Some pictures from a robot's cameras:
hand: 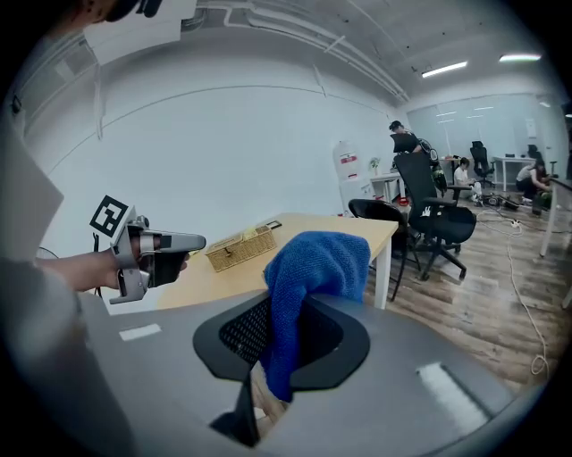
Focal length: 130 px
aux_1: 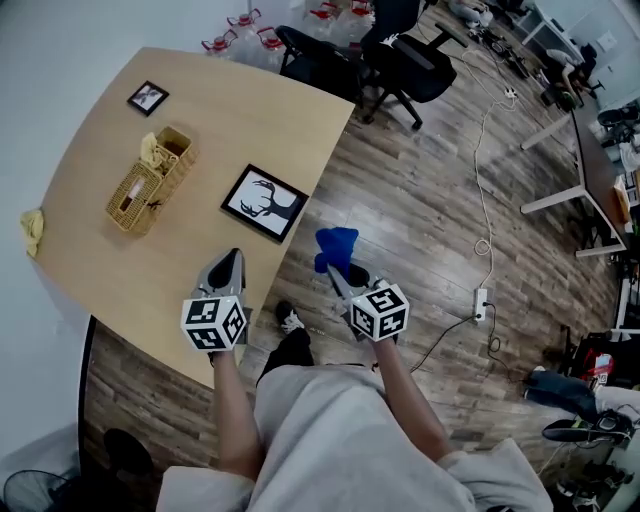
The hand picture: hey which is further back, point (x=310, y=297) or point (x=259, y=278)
point (x=259, y=278)
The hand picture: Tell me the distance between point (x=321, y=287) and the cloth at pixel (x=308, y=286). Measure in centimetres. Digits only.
1.2
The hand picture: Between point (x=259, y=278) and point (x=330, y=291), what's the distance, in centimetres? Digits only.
38.5
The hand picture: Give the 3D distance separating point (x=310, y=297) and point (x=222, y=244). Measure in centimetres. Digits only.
60.4
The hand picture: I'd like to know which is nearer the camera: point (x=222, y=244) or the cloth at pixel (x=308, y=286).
cloth at pixel (x=308, y=286)
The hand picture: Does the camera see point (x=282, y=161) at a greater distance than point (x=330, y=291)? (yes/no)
yes
